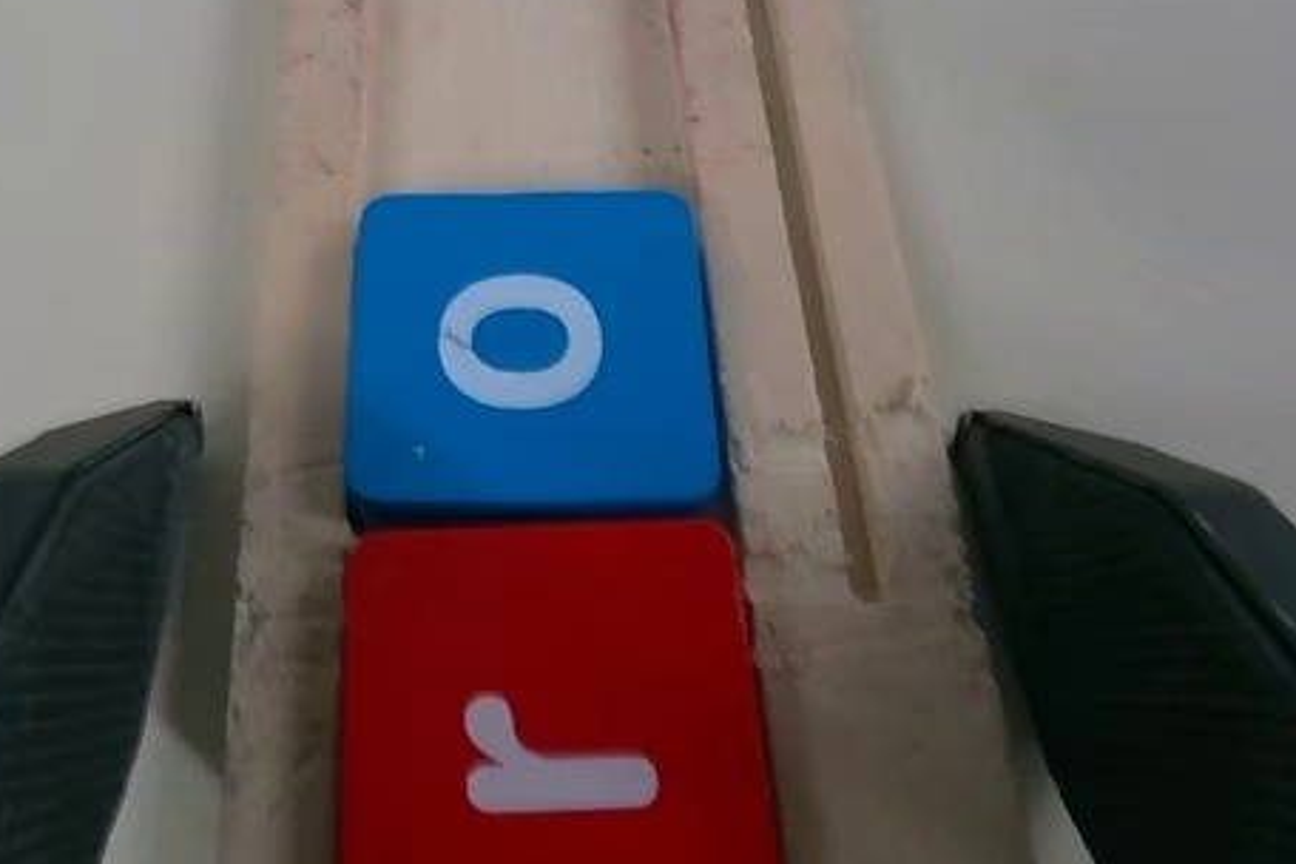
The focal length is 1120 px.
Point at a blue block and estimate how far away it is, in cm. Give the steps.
Pixel: (532, 345)
Endpoints: (351, 358), (709, 353)
Size in pixels = sqrt((709 - 351)^2 + (358 - 353)^2) = 358 px
Physical size ≈ 3.1 cm
Distance = focal length * physical size / size in pixels = 1120 * 3.1 / 358 = 9.7 cm
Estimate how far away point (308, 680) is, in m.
0.088
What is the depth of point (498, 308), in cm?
9.8
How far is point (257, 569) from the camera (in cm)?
9.3
